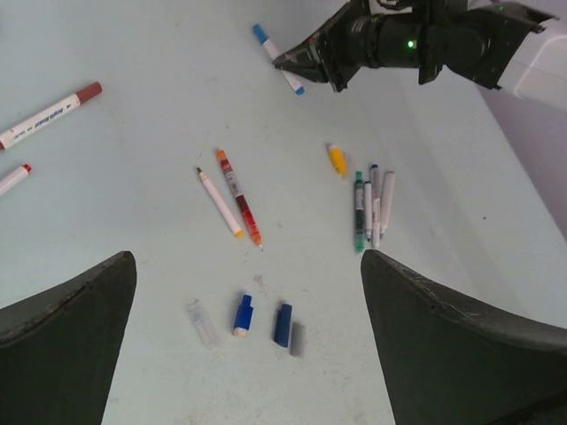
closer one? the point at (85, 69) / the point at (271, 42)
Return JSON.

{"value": "point at (85, 69)"}

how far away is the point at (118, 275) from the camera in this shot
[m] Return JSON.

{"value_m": 0.13}

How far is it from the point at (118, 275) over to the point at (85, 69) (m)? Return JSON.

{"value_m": 0.36}

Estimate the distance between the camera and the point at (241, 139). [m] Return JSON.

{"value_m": 0.46}

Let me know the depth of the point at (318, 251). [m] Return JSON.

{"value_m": 0.44}

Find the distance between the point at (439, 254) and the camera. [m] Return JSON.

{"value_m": 0.54}

